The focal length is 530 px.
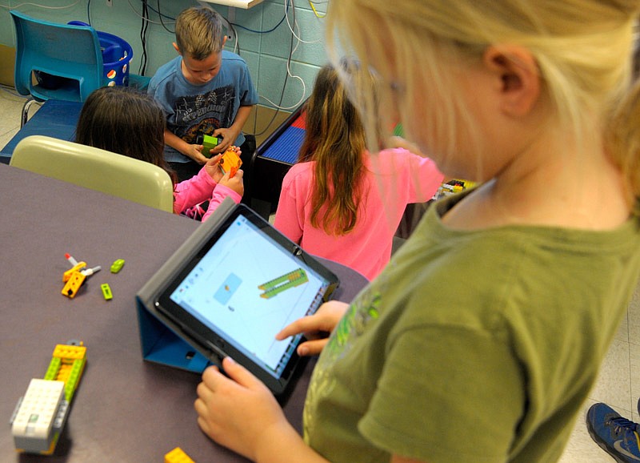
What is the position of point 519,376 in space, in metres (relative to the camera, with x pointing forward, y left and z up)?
(0.36, -0.14, -0.10)

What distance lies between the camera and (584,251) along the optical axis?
1.18 feet

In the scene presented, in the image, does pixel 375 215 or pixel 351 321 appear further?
pixel 375 215

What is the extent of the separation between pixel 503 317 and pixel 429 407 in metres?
0.09

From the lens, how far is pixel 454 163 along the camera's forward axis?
41 cm

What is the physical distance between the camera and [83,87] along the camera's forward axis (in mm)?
2189

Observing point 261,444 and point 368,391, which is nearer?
point 368,391

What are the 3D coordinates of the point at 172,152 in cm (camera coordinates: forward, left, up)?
(225, 62, 33)

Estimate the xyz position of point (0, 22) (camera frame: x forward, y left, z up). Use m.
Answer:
(3.26, 1.95, 1.27)

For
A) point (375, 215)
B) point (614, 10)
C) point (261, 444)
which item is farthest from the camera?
point (375, 215)

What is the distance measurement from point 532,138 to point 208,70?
197cm

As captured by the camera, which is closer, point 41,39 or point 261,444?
point 261,444

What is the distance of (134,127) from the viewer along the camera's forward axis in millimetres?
1514

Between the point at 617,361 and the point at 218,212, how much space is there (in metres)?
1.83

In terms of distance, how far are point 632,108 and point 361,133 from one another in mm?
905

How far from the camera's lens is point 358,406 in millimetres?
485

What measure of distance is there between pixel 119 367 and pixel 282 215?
2.61ft

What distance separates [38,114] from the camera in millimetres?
2143

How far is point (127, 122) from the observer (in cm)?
150

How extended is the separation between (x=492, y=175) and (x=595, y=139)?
0.07 meters

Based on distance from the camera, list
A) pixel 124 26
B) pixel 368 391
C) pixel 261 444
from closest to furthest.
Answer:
pixel 368 391
pixel 261 444
pixel 124 26

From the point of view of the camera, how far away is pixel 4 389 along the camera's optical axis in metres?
0.61

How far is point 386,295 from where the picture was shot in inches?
18.0
